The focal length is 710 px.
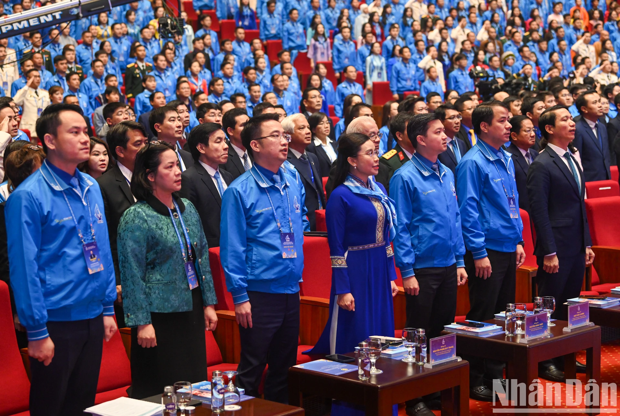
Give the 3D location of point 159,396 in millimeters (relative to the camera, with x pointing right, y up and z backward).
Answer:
(-508, -636, -2398)

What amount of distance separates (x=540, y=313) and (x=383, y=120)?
4.38 m

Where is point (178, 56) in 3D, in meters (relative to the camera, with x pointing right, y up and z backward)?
(-2.04, 2.35, -11.03)

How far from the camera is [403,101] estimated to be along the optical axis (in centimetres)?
616

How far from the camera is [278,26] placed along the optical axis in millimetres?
12992

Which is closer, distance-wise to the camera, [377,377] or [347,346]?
[377,377]

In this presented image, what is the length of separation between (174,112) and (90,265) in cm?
237

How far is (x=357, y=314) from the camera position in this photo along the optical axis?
123 inches

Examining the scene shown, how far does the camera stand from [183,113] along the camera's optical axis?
17.6 feet

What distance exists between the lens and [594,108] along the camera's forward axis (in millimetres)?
6488

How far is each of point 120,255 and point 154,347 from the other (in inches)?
14.3

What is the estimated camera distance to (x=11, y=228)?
2285mm

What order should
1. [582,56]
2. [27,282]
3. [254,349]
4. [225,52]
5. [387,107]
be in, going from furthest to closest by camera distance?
[582,56]
[225,52]
[387,107]
[254,349]
[27,282]

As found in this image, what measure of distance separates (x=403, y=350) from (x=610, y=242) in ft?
9.07

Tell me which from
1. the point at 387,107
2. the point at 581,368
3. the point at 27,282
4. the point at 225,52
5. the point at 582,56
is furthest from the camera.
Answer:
the point at 582,56

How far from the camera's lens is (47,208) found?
2.33 meters

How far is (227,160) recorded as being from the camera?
14.7 ft

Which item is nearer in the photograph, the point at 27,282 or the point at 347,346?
the point at 27,282

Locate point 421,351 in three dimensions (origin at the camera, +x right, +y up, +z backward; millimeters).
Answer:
(427, -549, -2719)

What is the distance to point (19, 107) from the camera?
28.2ft

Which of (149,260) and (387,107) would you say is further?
(387,107)

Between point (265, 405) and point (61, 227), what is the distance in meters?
0.89

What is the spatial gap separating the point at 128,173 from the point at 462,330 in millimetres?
1803
